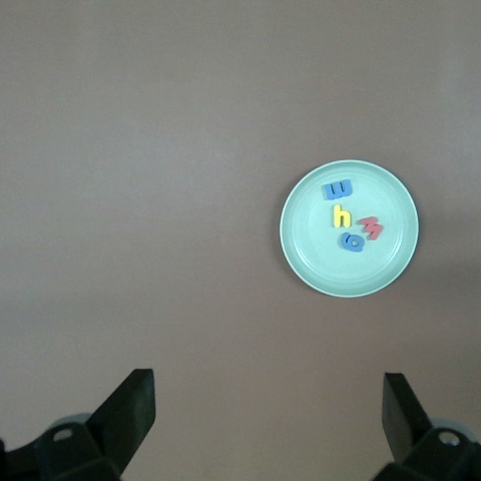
<question>What 3D move, in the hand's own frame, puts the fingertips on the blue plate at (345, 256), in cm? Round it. Reply in plain English.</question>
<answer>In the end effector's own frame, reaching the blue plate at (345, 256) takes a move of 9 centimetres right, 1 centimetre up and 43 centimetres forward.</answer>
